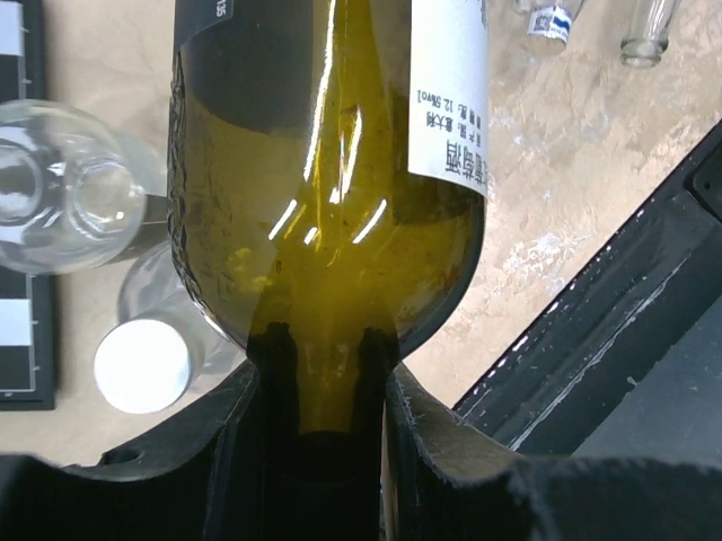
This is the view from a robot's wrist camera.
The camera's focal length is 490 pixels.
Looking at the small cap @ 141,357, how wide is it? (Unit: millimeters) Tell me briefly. The small cap @ 141,357 is roughly 31 mm across.
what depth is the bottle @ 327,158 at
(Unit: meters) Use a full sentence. Relative to the camera, the bottle @ 327,158 sits at a depth of 0.088 m.
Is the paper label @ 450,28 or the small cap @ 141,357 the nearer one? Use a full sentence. Of the paper label @ 450,28 and the small cap @ 141,357, the one in front from the camera's view is the paper label.
